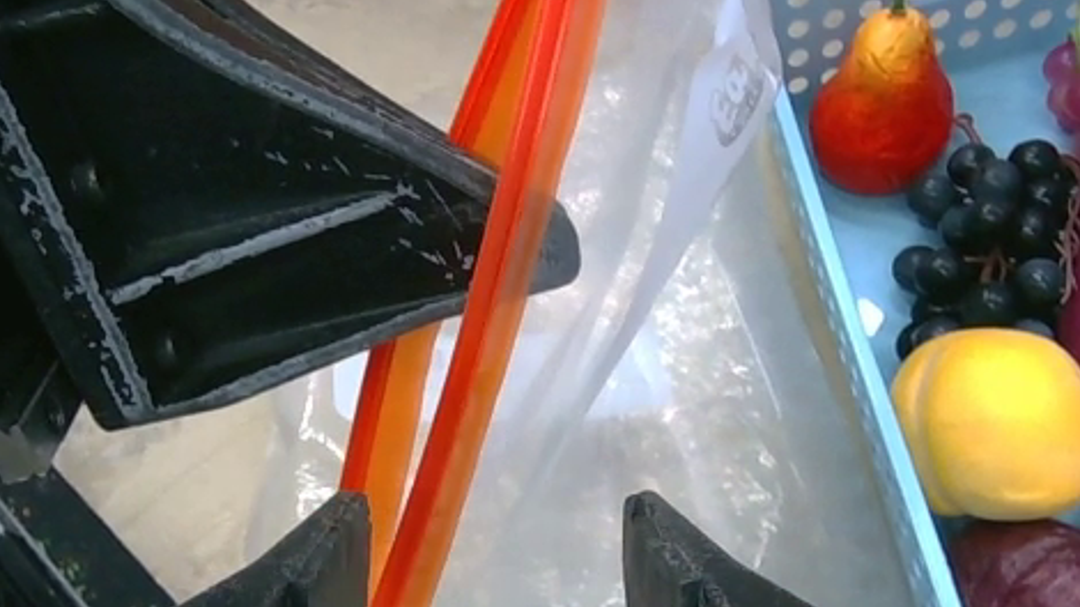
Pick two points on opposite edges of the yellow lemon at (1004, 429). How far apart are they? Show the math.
Actual size ≈ 6.1 cm
Endpoints: (971, 329), (1034, 519)
Size in pixels = √((1034 − 971)² + (519 − 329)²) = 200 px
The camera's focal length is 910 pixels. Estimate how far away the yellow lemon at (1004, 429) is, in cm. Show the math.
Depth = focal length × actual size / size in pixels = 910 × 6.1 / 200 = 27.8 cm
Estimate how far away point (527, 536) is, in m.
0.342
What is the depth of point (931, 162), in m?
0.368
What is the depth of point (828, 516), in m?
0.337
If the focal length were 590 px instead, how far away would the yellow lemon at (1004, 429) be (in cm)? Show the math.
Depth = focal length × actual size / size in pixels = 590 × 6.1 / 200 = 18.0 cm
